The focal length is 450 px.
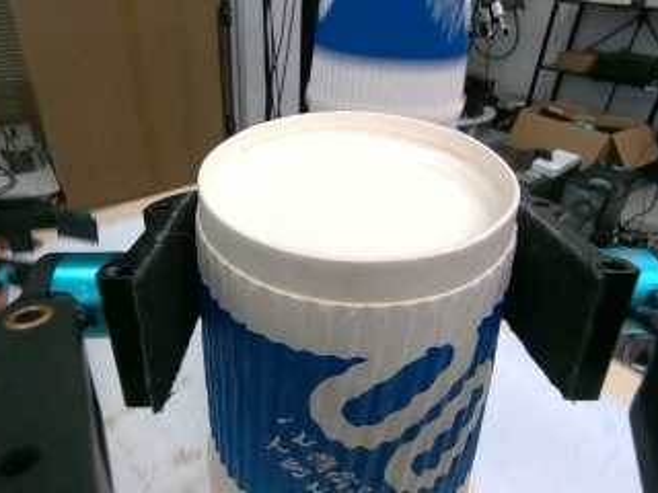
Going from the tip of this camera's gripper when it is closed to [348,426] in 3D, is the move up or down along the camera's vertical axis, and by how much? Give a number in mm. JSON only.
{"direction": "down", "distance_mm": 23}

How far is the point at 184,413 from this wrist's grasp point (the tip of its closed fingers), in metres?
0.317

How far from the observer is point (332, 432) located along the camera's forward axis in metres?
0.078

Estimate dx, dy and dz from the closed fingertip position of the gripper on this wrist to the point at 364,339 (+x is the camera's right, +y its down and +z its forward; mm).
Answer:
(1, 6, -43)

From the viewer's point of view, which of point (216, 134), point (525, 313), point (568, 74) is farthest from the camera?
point (568, 74)

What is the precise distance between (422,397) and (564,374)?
0.091 ft

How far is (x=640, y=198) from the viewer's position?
88.78 inches

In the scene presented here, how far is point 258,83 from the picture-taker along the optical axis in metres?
2.028

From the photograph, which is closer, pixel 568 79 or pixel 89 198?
pixel 89 198

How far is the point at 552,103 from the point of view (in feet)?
9.034

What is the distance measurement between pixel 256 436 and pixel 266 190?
47 mm

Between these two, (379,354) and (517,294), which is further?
(517,294)

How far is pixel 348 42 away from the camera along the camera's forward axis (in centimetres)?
19.0

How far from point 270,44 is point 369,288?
1377mm

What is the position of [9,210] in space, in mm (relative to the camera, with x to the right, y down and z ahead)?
(-274, -31, 368)

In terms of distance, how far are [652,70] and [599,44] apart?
51.2cm

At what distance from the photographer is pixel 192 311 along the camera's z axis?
0.308 feet

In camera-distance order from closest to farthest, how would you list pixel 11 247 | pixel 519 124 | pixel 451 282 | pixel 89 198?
1. pixel 451 282
2. pixel 11 247
3. pixel 89 198
4. pixel 519 124

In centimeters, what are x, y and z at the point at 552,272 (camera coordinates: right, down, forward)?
(4.2, 0.5, 8.5)

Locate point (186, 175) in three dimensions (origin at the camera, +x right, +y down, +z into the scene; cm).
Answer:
(-68.8, -34.1, 211.4)

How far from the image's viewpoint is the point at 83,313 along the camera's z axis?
77 mm

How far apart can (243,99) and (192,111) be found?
241 millimetres

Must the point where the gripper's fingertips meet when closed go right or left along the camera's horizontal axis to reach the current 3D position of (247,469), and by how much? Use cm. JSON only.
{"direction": "left", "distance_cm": 2.1}

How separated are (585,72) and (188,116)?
2.249m

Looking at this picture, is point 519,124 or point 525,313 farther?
point 519,124

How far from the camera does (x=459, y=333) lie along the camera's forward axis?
75 mm

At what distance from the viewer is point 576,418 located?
1.291ft
